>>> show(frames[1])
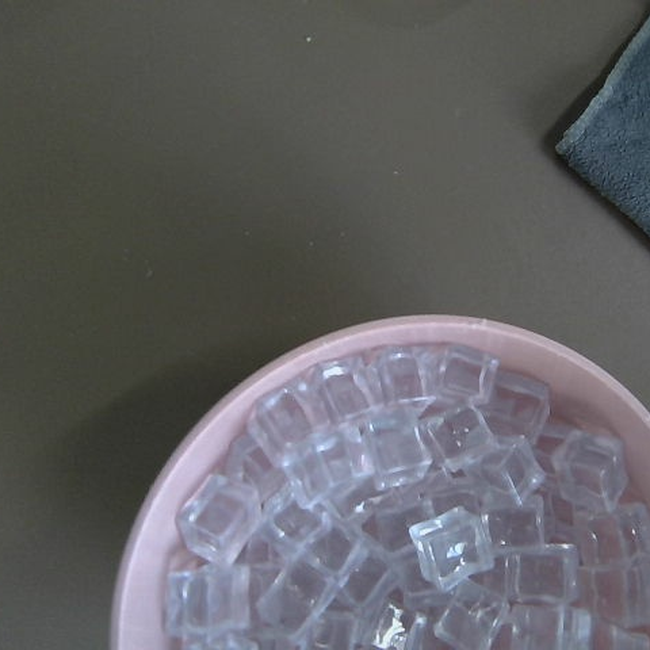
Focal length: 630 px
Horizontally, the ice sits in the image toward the left.
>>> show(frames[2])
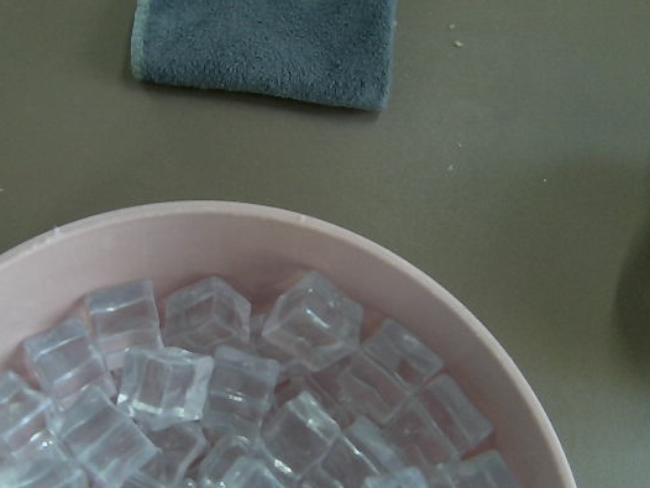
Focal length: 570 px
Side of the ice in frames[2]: left.
